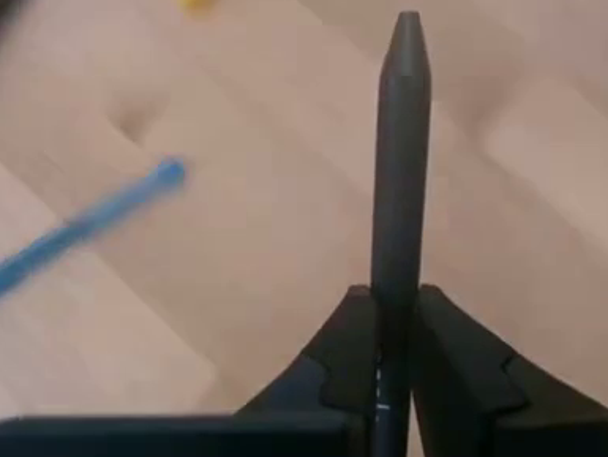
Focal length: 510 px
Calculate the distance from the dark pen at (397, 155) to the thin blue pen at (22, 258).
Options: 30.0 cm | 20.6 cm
20.6 cm
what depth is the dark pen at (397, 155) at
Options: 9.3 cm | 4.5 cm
9.3 cm
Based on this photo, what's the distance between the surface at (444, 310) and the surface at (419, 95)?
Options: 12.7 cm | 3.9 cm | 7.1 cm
3.9 cm
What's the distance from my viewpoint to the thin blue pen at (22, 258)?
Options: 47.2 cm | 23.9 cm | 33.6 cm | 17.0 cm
23.9 cm
